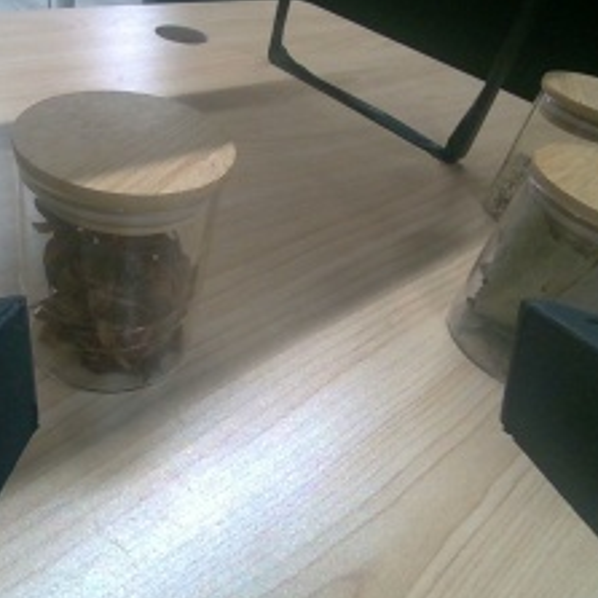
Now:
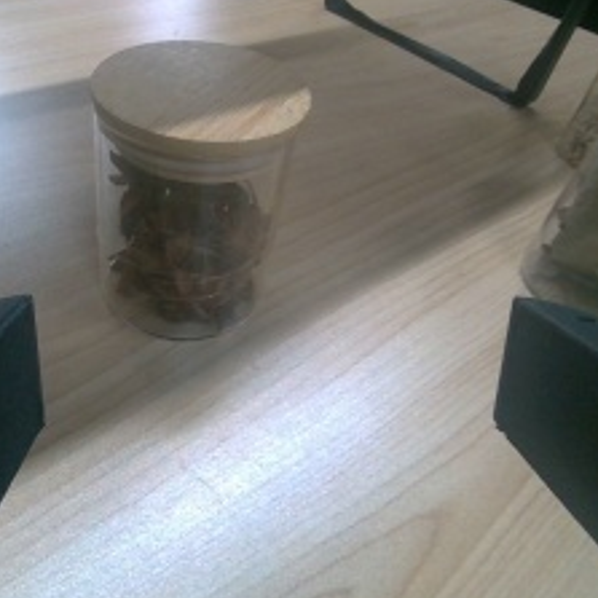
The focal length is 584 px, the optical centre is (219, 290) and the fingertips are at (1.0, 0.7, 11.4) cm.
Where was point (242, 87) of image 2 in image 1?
[167, 139]
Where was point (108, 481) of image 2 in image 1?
[16, 546]
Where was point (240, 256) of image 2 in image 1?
[165, 307]
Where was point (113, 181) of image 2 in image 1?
[38, 228]
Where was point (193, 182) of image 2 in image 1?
[116, 233]
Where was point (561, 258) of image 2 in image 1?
[484, 311]
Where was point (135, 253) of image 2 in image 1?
[57, 303]
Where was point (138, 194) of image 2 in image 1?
[61, 243]
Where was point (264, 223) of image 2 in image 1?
[189, 275]
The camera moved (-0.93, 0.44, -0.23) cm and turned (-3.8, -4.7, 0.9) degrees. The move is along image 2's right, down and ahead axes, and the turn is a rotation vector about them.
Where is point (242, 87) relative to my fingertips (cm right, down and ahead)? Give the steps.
In image 1: (167, 139)
Lens distortion: small
Corrected for the turn = (167, 139) rotated by (3.8, 4.7, -0.9) degrees = (212, 98)
Parallax in x = 212 - 242 = -30 px
Pixels from centre = 212 - 219 = -7 px
Depth = (focal length · move right - pixels from centre · move ahead) / parallax = (584 · (-0.93) - (-7) · (-0.23)) / (-30) = (-543.12 - 1.61) / (-30) = -544.73 / (-30) = 18.2 cm
Right of the camera = (x - centre x) · depth / focal length = (242 - 219) · 18.2 / 584 = 0.7 cm
Down from the camera = (y - centre y) · depth / focal length = (87 - 290) · 18.2 / 584 = -6.3 cm
From the fingertips = (right, down, depth) - fingertips = (0.7, -6.3, 18.2) - (1.0, 0.7, 11.4) = (-0.3, -7.0, 6.8) cm
Is that point where the fingertips would close? no
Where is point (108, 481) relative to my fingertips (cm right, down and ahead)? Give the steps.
In image 1: (16, 546)
Lens distortion: small
Corrected for the turn = (16, 546) rotated by (3.8, 4.7, -0.9) degrees = (76, 498)
Parallax in x = 76 - 108 = -32 px
Pixels from centre = 76 - 219 = -143 px
Depth = (focal length · move right - pixels from centre · move ahead) / parallax = (584 · (-0.93) - (-143) · (-0.23)) / (-32) = (-543.12 - 32.89) / (-32) = -576.01 / (-32) = 18.0 cm
Right of the camera = (x - centre x) · depth / focal length = (108 - 219) · 18.0 / 584 = -3.4 cm
Down from the camera = (y - centre y) · depth / focal length = (481 - 290) · 18.0 / 584 = 5.9 cm
From the fingertips = (right, down, depth) - fingertips = (-3.4, 5.9, 18.0) - (1.0, 0.7, 11.4) = (-4.4, 5.2, 6.6) cm
Is that point where the fingertips would close? no
